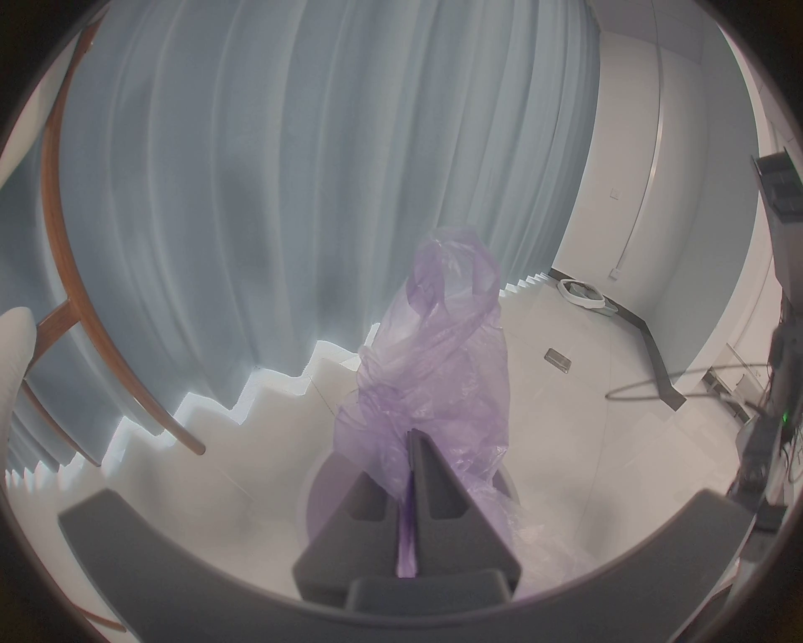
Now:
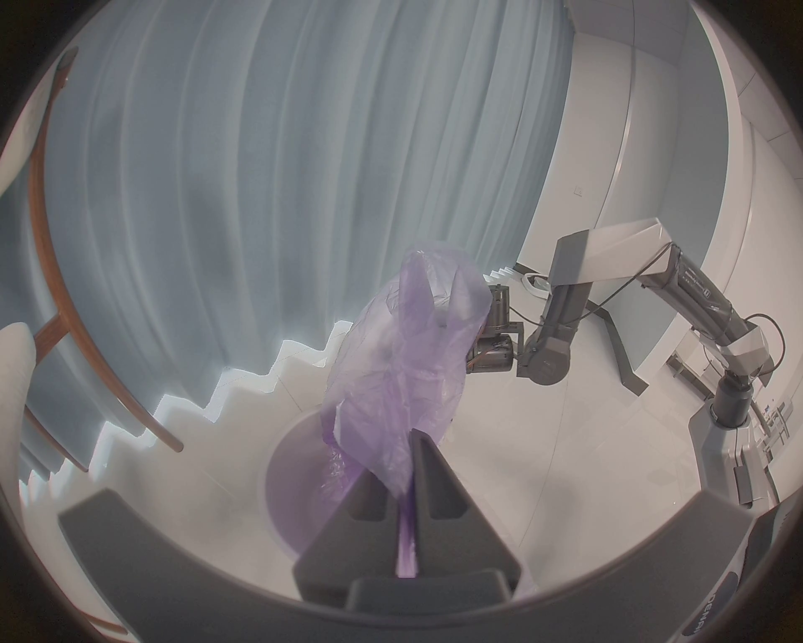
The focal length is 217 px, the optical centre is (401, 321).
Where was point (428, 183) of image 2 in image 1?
[472, 181]
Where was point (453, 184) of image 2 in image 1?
[496, 183]
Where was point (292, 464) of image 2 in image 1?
[334, 484]
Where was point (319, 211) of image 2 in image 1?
[365, 202]
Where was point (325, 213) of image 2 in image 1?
[371, 205]
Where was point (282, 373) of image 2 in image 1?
[315, 375]
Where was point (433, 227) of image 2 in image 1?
[475, 227]
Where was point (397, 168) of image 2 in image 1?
[444, 162]
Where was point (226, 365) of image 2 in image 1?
[257, 365]
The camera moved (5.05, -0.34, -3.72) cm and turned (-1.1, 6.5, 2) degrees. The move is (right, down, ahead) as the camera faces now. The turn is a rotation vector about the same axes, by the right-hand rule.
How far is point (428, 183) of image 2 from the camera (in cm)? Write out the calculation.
Same point in image 1: (472, 181)
Lens distortion: too large to triangulate
Depth by eye ≈ 62.6 cm
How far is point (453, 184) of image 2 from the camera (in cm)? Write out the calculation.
Same point in image 1: (496, 183)
Lens distortion: too large to triangulate
Depth by eye ≈ 73.6 cm
